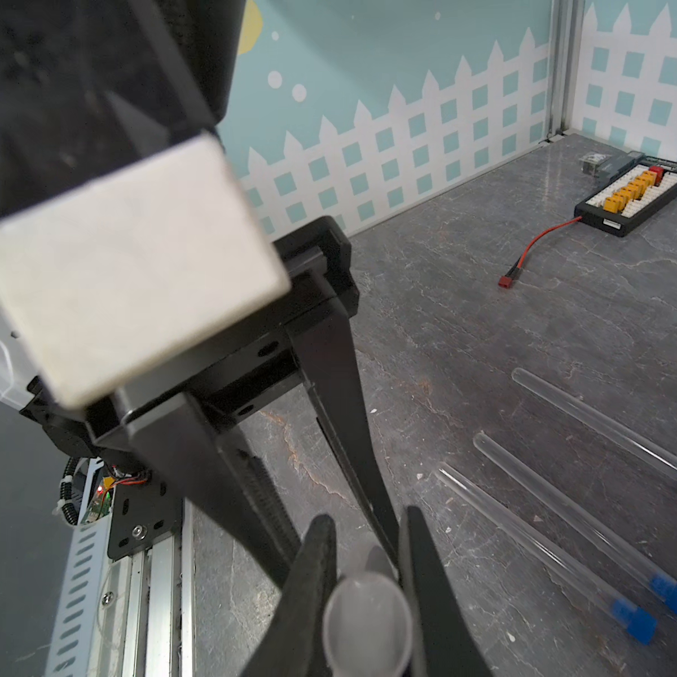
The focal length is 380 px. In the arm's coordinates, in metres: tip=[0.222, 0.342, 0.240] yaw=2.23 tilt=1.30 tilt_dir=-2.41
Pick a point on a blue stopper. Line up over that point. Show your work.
Blue stopper: at (640, 624)
Spot straight below the gripper: (361, 544)
Gap right in the picture ≈ 0.124 m
Gap up in the picture ≈ 0.025 m (measured parallel to the ground, though from here the point appears below the landing spot)
Picture right, in the arm's axes = (cos(yaw), sin(yaw)) = (cos(2.23), sin(2.23)) = (-0.612, 0.790)
Picture up, in the arm's axes = (-sin(yaw), cos(yaw)) = (-0.790, -0.612)
Move = gap right · picture right + gap up · picture up = 0.124 · (-0.612, 0.790) + 0.025 · (-0.790, -0.612) = (-0.096, 0.083) m
Goal = tip + move = (0.222, 0.342) + (-0.096, 0.083) = (0.126, 0.425) m
Distance to move = √((-0.096)² + 0.083²) = 0.127 m
Already lined up (within 0.02 m)? 0.127 ≥ 0.02, so no
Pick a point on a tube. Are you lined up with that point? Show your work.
Tube: at (647, 449)
Spot straight below the gripper: (361, 544)
Gap right in the picture ≈ 0.180 m
Gap up in the picture ≈ 0.128 m
Picture right, in the arm's axes = (cos(yaw), sin(yaw)) = (cos(2.23), sin(2.23)) = (-0.612, 0.790)
Picture up, in the arm's axes = (-sin(yaw), cos(yaw)) = (-0.790, -0.612)
Move = gap right · picture right + gap up · picture up = 0.180 · (-0.612, 0.790) + 0.128 · (-0.790, -0.612) = (-0.211, 0.064) m
Goal = tip + move = (0.222, 0.342) + (-0.211, 0.064) = (0.011, 0.406) m
Distance to move = √((-0.211)² + 0.064²) = 0.220 m
Lined up (within 0.02 m)? 0.220 ≥ 0.02, so no
